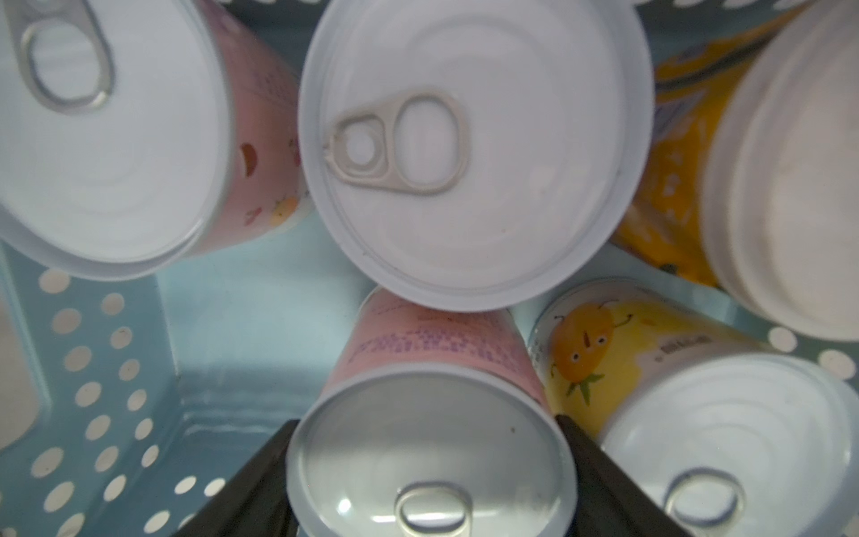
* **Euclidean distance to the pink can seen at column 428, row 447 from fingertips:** 2.6cm.
